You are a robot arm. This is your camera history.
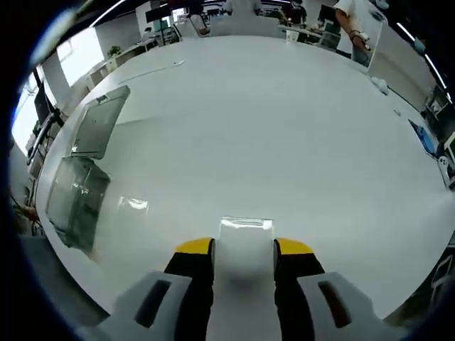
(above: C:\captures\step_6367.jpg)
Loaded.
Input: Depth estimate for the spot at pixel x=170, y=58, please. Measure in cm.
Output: 41.3 centimetres.
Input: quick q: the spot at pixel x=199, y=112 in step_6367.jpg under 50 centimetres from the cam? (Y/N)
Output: Y.
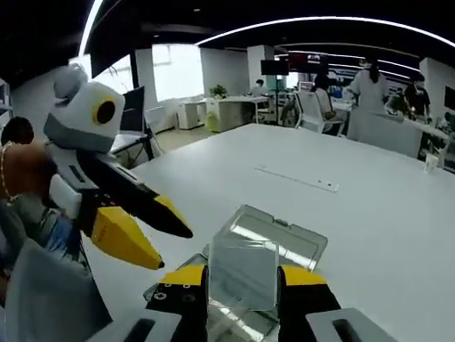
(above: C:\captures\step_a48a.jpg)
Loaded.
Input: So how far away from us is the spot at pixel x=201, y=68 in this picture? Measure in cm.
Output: 507.7 centimetres.
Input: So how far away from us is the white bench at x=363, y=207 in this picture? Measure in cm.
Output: 38.0 centimetres.
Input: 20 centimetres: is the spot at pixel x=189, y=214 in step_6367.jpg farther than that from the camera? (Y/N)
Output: N.
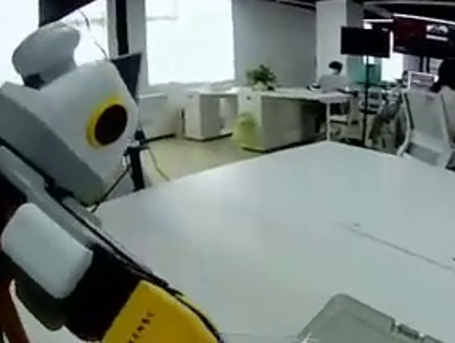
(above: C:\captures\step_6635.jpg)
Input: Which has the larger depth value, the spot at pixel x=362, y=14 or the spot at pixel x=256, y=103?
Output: The spot at pixel x=362, y=14.
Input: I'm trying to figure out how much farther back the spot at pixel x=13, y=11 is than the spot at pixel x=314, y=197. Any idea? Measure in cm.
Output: 261.8 centimetres.
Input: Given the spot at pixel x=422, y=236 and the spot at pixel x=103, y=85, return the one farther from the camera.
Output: The spot at pixel x=422, y=236.
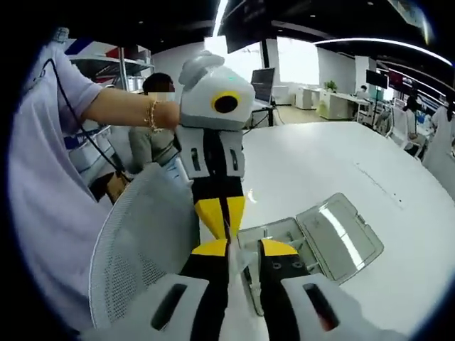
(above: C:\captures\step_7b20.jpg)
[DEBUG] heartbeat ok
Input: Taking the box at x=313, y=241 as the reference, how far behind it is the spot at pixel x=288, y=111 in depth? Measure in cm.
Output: 375.2 centimetres.
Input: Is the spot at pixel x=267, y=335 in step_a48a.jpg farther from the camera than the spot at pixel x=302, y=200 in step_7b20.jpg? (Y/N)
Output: N.
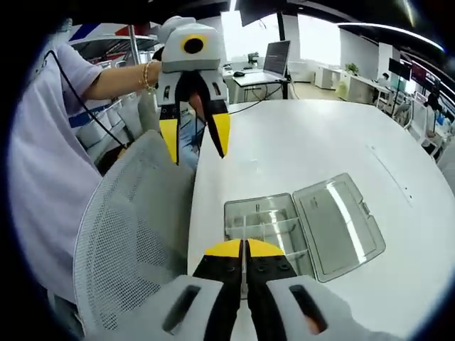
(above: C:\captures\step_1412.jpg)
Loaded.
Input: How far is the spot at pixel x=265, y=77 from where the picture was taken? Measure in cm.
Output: 74.3 centimetres.
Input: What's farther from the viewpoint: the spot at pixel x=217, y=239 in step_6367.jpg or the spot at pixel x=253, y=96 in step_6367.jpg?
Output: The spot at pixel x=253, y=96 in step_6367.jpg.
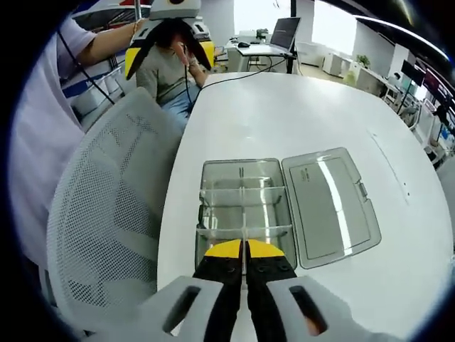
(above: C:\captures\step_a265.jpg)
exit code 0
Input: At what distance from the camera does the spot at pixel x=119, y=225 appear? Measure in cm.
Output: 16.7 centimetres.
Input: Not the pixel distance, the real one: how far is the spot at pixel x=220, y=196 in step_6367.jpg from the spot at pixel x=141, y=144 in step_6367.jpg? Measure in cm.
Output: 14.5 centimetres.
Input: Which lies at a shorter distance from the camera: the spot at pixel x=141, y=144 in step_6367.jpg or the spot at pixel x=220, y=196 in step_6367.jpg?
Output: The spot at pixel x=220, y=196 in step_6367.jpg.
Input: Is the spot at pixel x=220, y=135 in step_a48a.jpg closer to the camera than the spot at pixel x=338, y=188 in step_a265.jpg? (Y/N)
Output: N.
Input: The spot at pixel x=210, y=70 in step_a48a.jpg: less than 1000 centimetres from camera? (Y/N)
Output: Y.
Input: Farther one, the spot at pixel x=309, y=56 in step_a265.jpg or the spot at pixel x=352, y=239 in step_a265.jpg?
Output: The spot at pixel x=309, y=56 in step_a265.jpg.
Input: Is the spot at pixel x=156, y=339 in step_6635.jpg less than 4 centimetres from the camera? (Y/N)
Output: N.
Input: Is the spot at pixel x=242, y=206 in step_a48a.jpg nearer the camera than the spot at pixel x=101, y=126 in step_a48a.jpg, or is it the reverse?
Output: The spot at pixel x=101, y=126 in step_a48a.jpg.
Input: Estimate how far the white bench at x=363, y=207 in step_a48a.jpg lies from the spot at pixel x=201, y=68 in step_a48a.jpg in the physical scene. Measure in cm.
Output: 580.1 centimetres.
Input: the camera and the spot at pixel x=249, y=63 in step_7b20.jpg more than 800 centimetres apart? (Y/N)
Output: N.
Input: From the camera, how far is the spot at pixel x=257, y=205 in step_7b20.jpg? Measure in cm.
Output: 36.6 centimetres.
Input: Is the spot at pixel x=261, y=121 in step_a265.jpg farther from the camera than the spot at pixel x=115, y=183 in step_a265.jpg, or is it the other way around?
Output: The spot at pixel x=261, y=121 in step_a265.jpg.
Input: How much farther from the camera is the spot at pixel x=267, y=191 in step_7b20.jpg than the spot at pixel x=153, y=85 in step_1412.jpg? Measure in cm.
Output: 19.4 centimetres.
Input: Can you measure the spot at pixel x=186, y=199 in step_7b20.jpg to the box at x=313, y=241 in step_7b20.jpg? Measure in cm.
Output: 30.8 centimetres.
